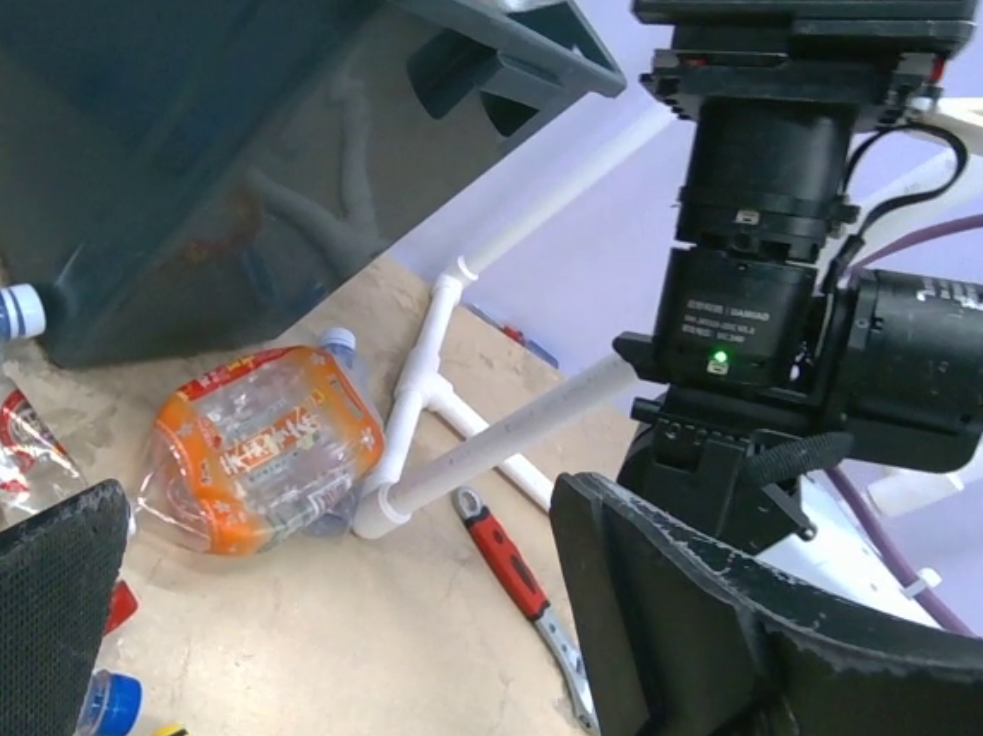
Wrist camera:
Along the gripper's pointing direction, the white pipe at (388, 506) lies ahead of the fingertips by 213 millimetres.
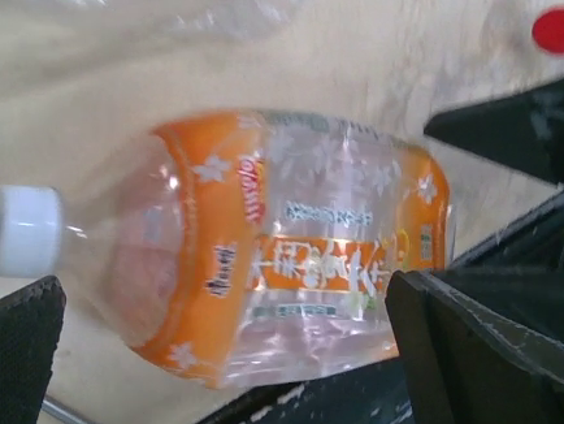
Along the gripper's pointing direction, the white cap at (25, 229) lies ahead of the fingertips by 27 millimetres.
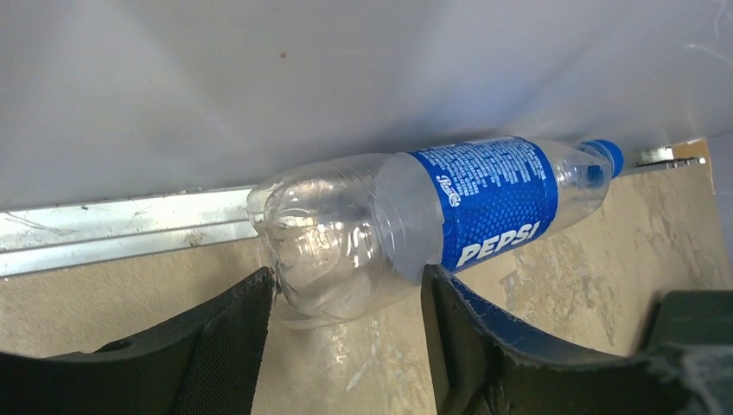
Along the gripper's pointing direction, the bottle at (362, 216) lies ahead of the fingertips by 10 millimetres.
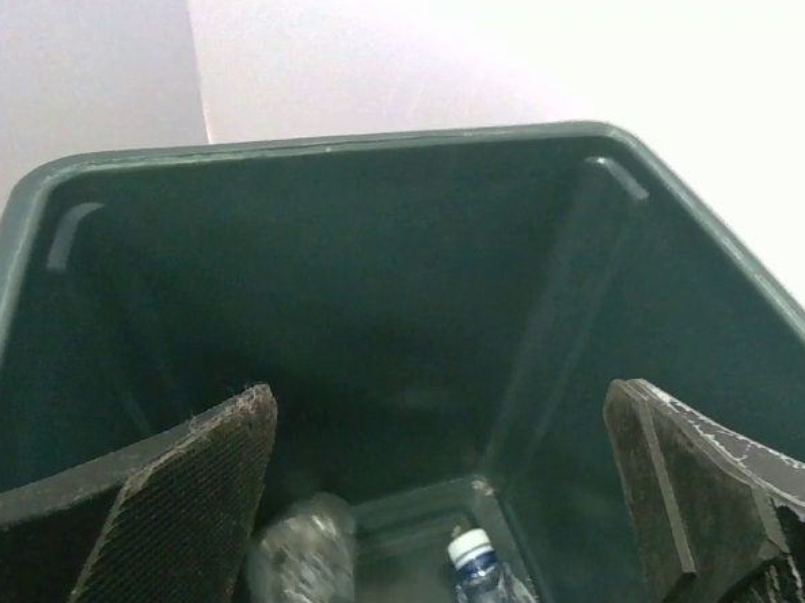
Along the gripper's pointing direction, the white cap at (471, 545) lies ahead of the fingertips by 57 millimetres.
